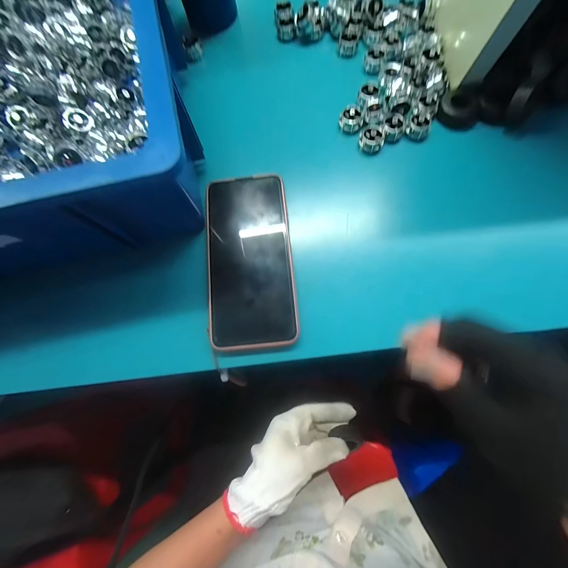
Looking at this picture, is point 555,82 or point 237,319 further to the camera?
point 555,82

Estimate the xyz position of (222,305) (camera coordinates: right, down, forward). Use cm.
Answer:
(-5.5, 1.9, 23.4)

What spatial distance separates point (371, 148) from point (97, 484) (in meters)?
0.671

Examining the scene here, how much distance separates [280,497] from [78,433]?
0.441 metres

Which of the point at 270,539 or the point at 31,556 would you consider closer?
the point at 270,539

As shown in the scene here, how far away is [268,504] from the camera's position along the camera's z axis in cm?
25.6

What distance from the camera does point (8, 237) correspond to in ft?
0.660

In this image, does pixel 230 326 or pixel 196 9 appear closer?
pixel 230 326

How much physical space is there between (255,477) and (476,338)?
247 mm

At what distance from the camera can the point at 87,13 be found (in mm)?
340

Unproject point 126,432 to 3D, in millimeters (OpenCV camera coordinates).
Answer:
(-302, 286, 502)

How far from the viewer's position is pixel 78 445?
0.467 m

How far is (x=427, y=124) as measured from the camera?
272 mm

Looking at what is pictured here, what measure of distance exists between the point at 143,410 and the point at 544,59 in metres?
0.785

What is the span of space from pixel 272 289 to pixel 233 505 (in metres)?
0.225

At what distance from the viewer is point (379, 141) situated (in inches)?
10.75

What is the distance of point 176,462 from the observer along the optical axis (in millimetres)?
595

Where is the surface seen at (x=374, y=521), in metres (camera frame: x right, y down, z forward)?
(0.115, 0.302, 0.332)

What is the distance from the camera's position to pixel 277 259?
0.241 m

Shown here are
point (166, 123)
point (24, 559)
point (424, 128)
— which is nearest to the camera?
point (166, 123)

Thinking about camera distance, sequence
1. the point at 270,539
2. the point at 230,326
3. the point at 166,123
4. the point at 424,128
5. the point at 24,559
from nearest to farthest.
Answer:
the point at 166,123 < the point at 230,326 < the point at 424,128 < the point at 270,539 < the point at 24,559

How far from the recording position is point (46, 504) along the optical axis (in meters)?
0.415

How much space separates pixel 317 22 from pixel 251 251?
306 millimetres
